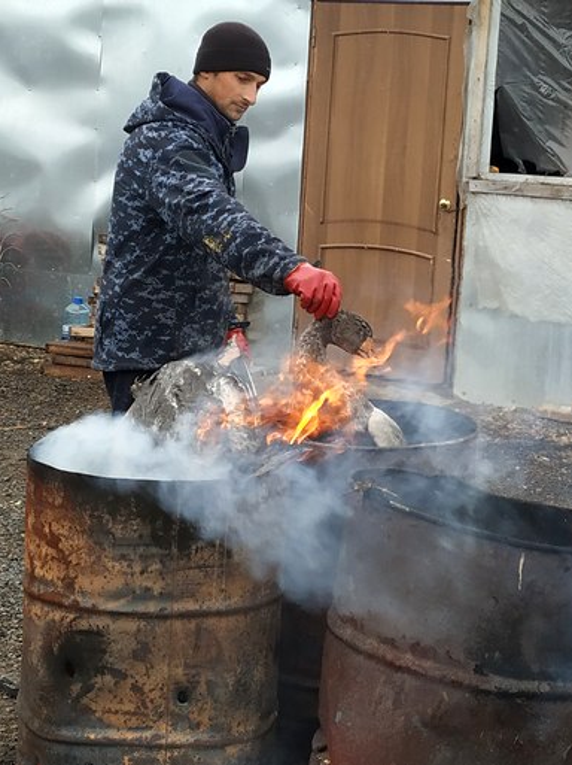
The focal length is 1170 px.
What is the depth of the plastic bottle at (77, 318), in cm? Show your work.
Edge pixels: (74, 297), (69, 339)
Real size ≈ 35.7 cm
Size in the image = √((74 − 69)² + (339 − 297)²) = 42 px
Distance = focal length × real size / size in the image = 1170 × 35.7 / 42 = 994.5 cm
